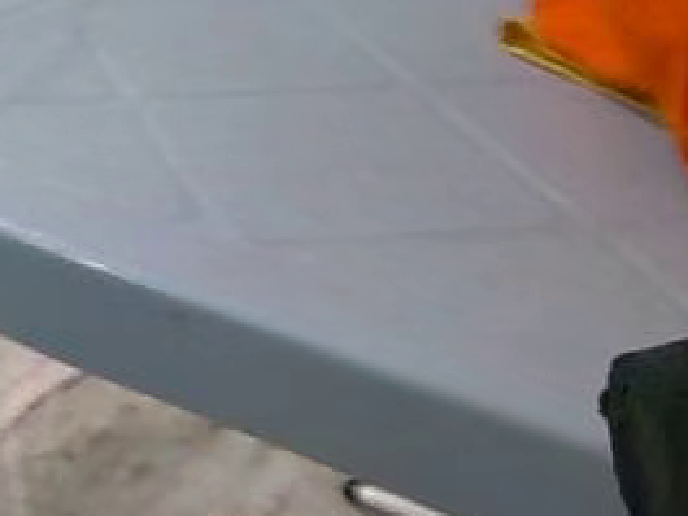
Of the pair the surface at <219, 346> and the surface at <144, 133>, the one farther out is the surface at <144, 133>.
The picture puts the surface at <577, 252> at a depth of 13 in.
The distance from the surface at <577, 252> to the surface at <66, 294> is 6 in.
